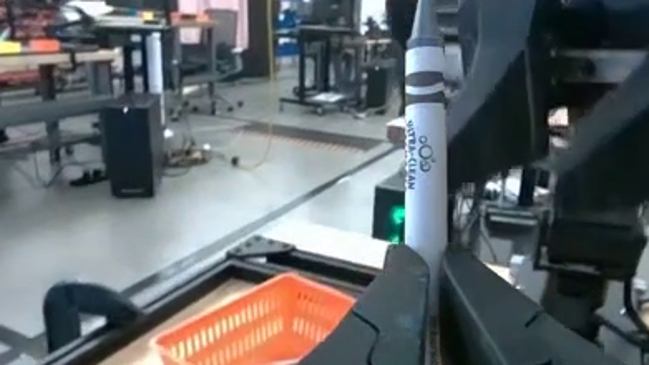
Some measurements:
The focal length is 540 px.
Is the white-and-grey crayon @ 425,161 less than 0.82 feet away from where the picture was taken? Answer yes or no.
yes
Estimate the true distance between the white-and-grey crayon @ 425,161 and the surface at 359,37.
roughly 18.1 feet
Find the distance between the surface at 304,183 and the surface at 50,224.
That's roughly 5.2 feet.
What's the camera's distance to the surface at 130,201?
I'd say 11.4 feet.
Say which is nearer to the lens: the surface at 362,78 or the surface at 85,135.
Looks like the surface at 85,135.
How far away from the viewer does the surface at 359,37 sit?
Roughly 17.7 feet.
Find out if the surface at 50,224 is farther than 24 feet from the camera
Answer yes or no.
no
